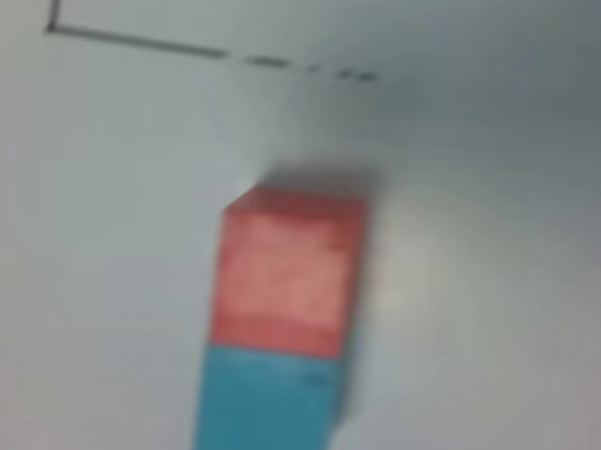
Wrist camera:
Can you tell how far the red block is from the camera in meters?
It's roughly 0.233 m from the lens.
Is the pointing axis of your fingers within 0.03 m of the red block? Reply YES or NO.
NO
